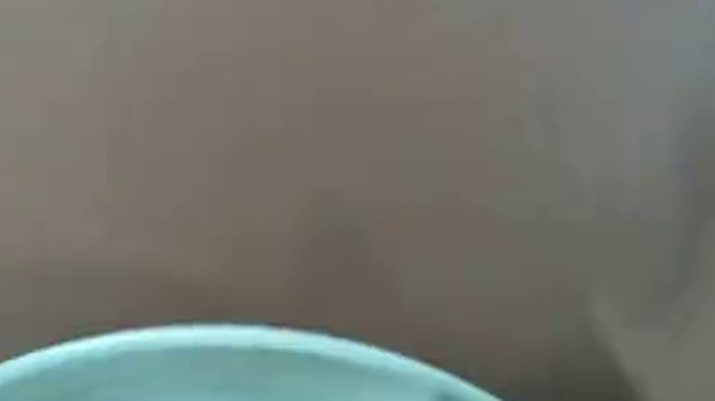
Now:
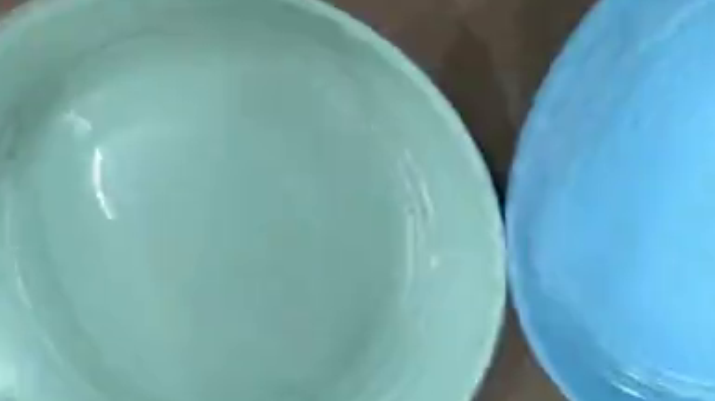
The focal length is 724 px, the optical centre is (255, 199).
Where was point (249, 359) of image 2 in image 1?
out of view
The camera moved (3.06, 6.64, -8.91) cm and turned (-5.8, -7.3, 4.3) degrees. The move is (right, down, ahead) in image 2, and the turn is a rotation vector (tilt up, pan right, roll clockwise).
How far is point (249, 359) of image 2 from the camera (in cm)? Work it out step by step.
In image 1: out of view, so can't triangulate
Estimated depth ≈ 27.6 cm
